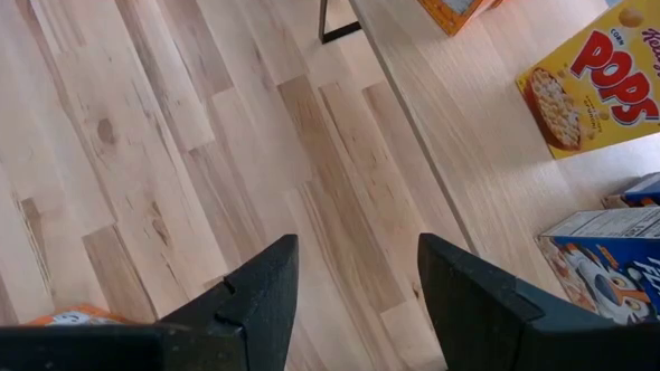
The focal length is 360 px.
Along the viewing direction, how far away is the surface at (406,273)?
(a) 41.2 cm
(b) 85.7 cm

a

How far are the surface at (406,273) and the surface at (611,92) from each other?
(a) 17.7 cm
(b) 26.4 cm
(c) 11.9 cm

b

Guess how far the surface at (574,140) is from the lens.
(a) 12.0 cm
(b) 25.7 cm
(c) 8.2 cm
(d) 17.6 cm

b

